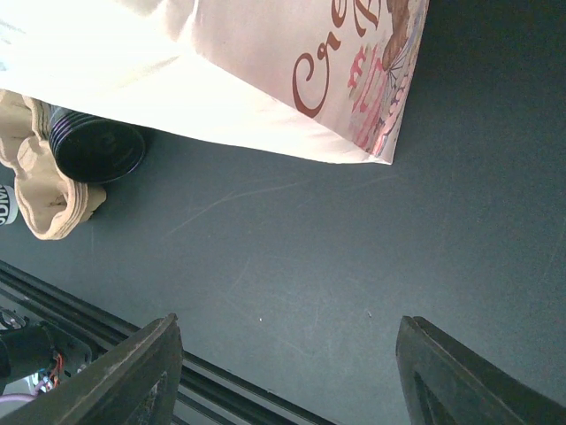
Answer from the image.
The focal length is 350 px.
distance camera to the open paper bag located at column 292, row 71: 97 millimetres
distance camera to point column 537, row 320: 231 millimetres
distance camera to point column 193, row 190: 371 millimetres
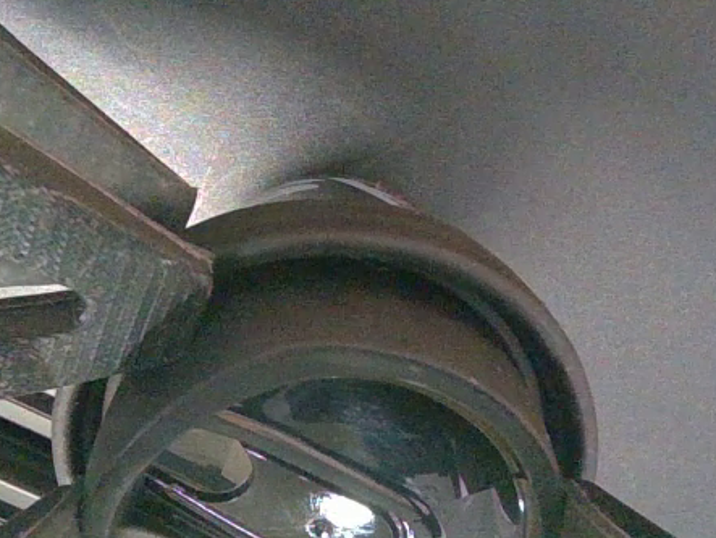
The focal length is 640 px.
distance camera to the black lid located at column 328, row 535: 95 millimetres
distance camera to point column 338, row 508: 93 millimetres
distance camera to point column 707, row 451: 213 millimetres
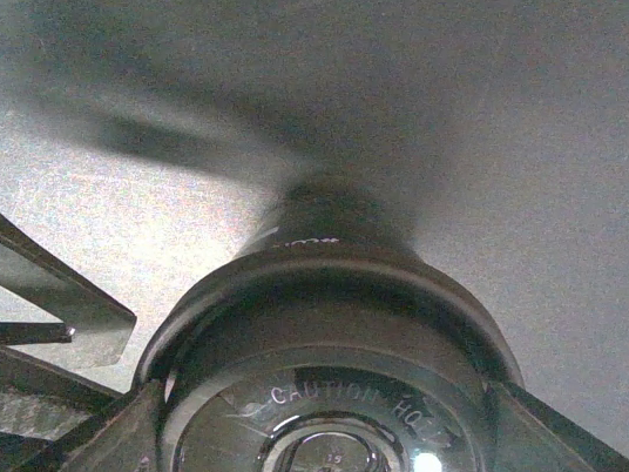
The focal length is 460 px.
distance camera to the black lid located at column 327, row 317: 83 millimetres
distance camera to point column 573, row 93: 160 millimetres
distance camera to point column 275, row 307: 87 millimetres
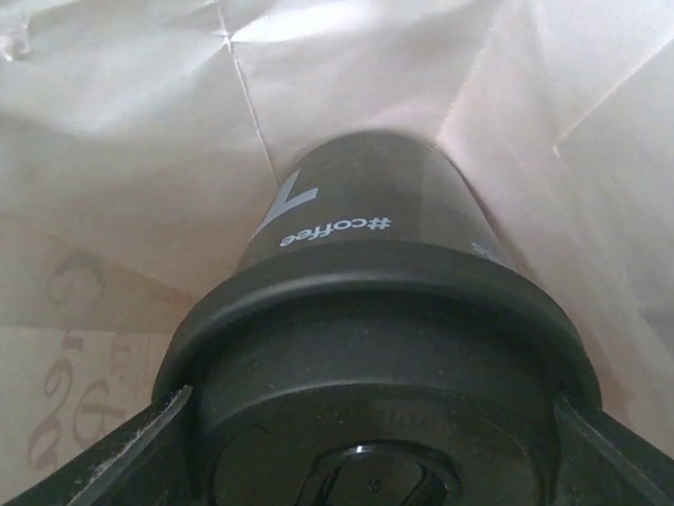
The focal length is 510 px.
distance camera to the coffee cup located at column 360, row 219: 99 millimetres
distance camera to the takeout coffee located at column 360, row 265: 80 millimetres
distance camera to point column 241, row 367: 84 millimetres
